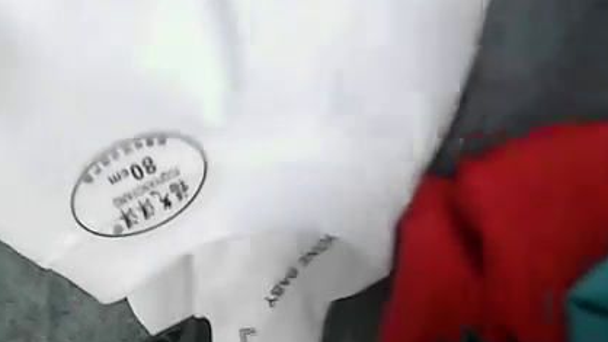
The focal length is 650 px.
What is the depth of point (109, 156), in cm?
17.6
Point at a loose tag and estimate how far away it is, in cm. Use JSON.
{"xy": [258, 320], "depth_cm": 18.2}
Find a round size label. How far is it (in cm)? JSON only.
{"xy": [140, 184], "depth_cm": 17.9}
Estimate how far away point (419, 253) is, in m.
0.160
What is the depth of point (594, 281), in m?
0.157
